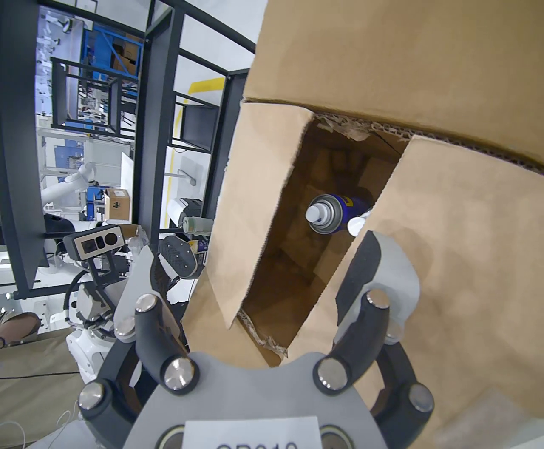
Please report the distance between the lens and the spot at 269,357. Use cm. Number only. 22.0
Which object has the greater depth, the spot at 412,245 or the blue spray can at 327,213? blue spray can at 327,213
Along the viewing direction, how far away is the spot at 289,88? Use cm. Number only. 17.8
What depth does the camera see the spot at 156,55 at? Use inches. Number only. 23.4
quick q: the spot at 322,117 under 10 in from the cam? yes
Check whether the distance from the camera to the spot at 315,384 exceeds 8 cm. no
